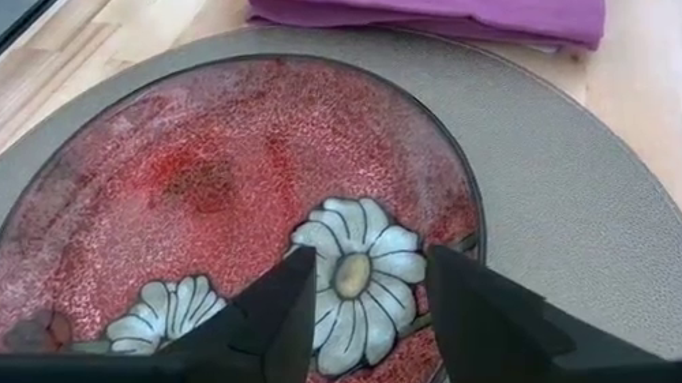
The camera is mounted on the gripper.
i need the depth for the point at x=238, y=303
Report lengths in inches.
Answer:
around 3in
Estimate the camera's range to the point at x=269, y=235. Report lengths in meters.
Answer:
around 0.20m
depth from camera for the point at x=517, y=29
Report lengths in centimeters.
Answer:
around 25cm
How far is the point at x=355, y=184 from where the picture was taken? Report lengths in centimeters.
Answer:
around 21cm
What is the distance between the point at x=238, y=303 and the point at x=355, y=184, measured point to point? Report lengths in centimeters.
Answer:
around 14cm
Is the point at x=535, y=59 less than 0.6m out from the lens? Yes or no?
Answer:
yes
